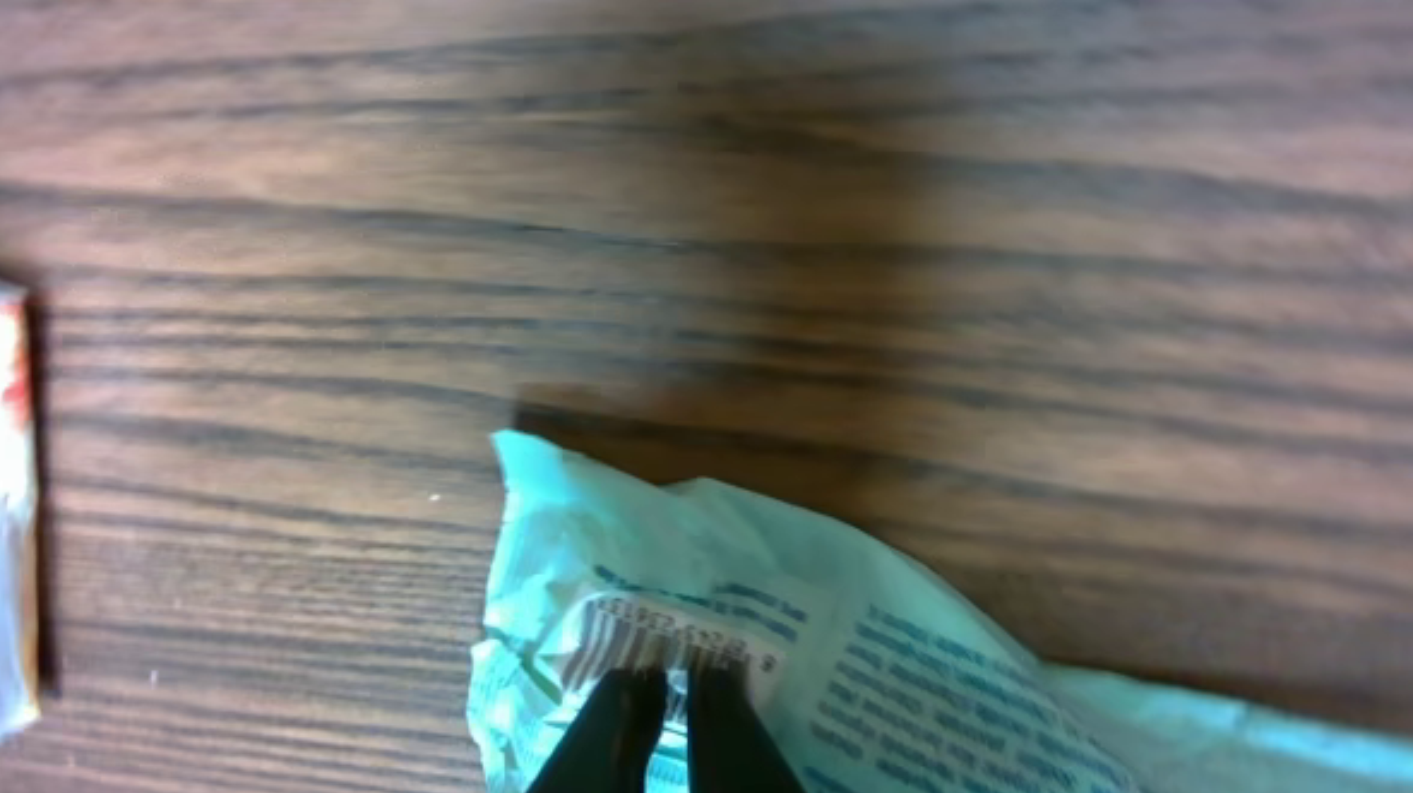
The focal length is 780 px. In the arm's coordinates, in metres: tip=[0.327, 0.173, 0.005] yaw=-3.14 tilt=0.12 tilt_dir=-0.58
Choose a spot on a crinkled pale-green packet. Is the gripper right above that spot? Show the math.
Crinkled pale-green packet: pixel (974, 753)
Spot straight below the gripper: (669, 713)
Offset right in the picture ≈ 0.037 m
Offset up in the picture ≈ -0.004 m
Picture right, in the arm's axes = (cos(yaw), sin(yaw)) = (cos(-3.14), sin(-3.14)) = (-1.000, -0.002)
Picture up, in the arm's axes = (-sin(yaw), cos(yaw)) = (0.002, -1.000)
Move = offset right * picture right + offset up * picture up = 0.037 * (-1.000, -0.002) + (-0.004) * (0.002, -1.000) = (-0.037, 0.004) m
Target = tip + move = (0.327, 0.173) + (-0.037, 0.004) = (0.290, 0.177) m
Length of the move = sqrt((-0.037)^2 + 0.004^2) = 0.037 m
Lined up (within 0.02 m)? 0.037 >= 0.02, so no
